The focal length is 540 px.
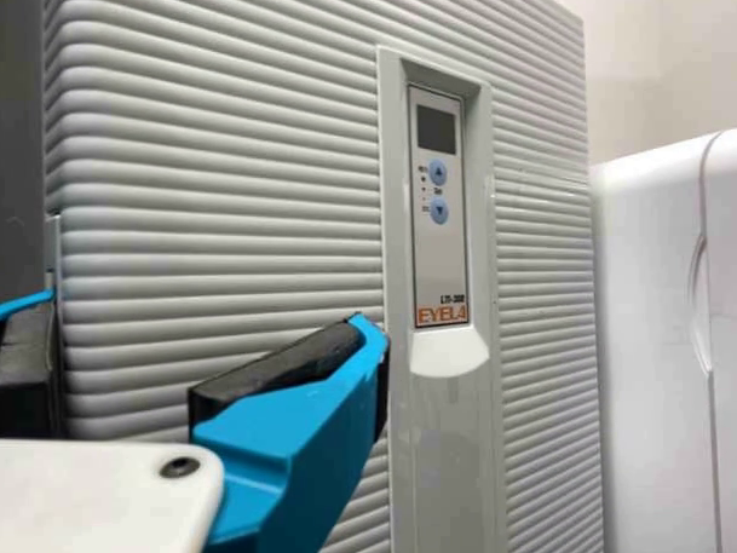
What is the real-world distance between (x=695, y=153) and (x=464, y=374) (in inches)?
7.41

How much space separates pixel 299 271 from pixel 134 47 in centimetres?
9.1

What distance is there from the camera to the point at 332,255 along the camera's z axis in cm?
21.5

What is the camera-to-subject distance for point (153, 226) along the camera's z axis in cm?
17.1

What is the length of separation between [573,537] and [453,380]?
157 mm

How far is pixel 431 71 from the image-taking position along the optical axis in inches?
9.84

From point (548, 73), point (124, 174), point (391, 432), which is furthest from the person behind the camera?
point (548, 73)

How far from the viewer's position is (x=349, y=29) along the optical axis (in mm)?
222

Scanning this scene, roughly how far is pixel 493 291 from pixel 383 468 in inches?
4.09

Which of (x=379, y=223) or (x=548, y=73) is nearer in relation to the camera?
(x=379, y=223)

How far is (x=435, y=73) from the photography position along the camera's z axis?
25.2 centimetres

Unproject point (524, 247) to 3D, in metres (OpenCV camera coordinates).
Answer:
(0.086, -0.016, 0.300)

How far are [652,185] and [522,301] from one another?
0.11 meters

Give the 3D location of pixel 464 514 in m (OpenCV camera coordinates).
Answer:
(0.045, 0.112, 0.259)

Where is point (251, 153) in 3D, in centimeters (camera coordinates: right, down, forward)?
(-4.2, -4.4, 19.3)

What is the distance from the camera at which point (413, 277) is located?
243mm

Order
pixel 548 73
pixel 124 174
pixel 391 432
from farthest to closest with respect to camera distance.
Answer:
1. pixel 548 73
2. pixel 391 432
3. pixel 124 174

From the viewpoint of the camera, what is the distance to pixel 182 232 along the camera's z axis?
17.7 centimetres

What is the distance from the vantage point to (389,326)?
0.761ft

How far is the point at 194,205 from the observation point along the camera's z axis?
179 mm

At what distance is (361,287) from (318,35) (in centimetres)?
10.0

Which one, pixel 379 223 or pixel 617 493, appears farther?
pixel 617 493
